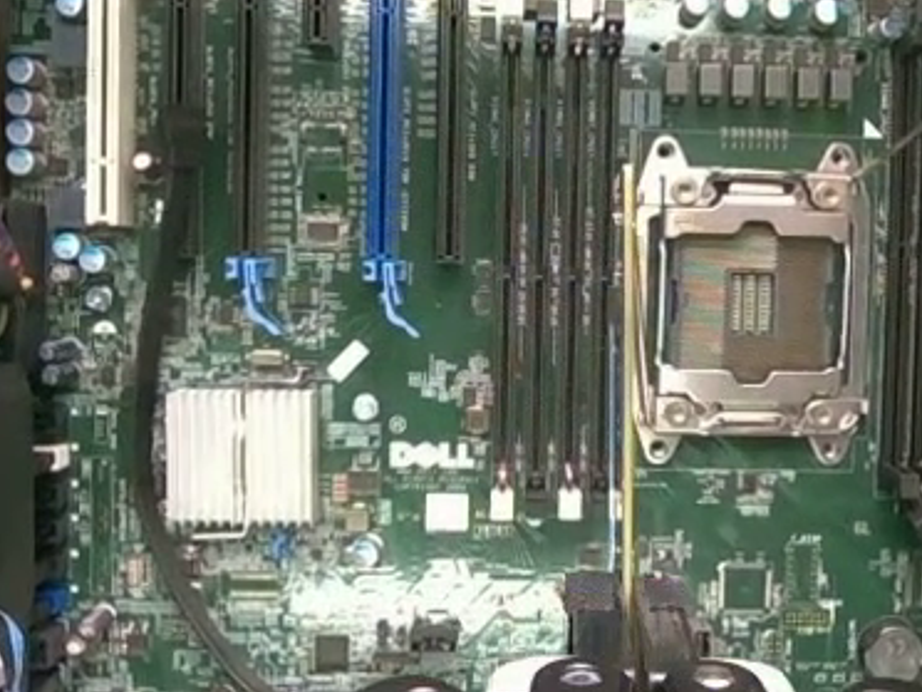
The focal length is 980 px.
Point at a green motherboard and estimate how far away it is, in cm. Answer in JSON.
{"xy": [457, 393], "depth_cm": 30.9}
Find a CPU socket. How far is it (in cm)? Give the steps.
Location: (754, 269)
Edge pixels: (750, 434), (754, 169)
Apparent size = √((754 - 750)² + (434 - 169)²) = 265 px
True size ≈ 8.4 cm
Depth = focal length · true size / apparent size = 980 · 8.4 / 265 = 31.1 cm
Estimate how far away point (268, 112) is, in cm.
30.3
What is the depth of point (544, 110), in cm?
30.5
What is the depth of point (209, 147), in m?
0.301
